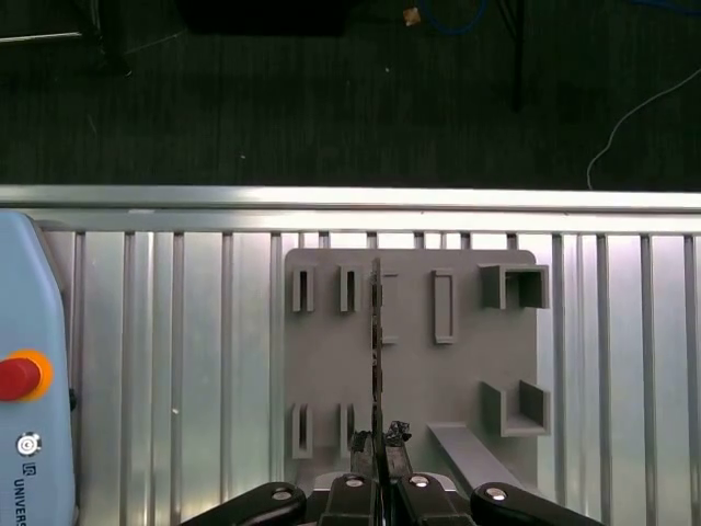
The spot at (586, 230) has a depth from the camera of 0.37 meters.
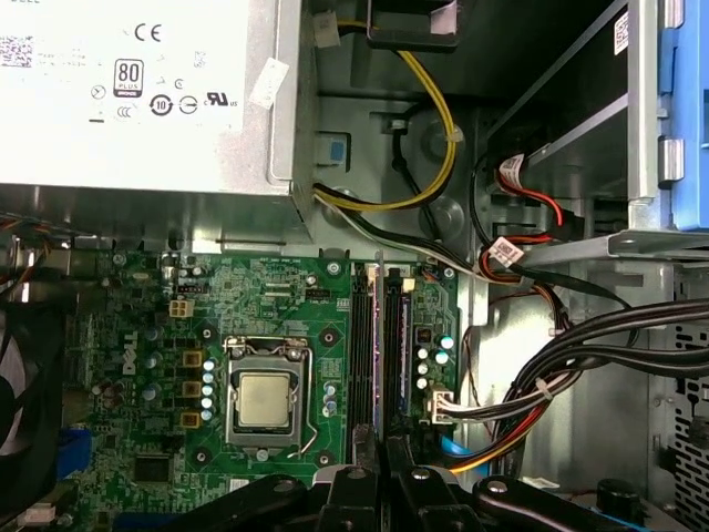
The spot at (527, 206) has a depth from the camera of 0.29 meters.
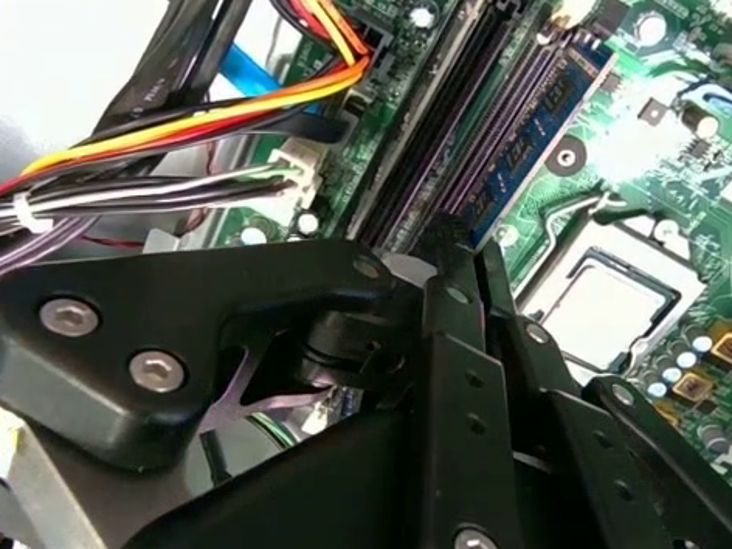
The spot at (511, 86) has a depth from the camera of 0.16 meters.
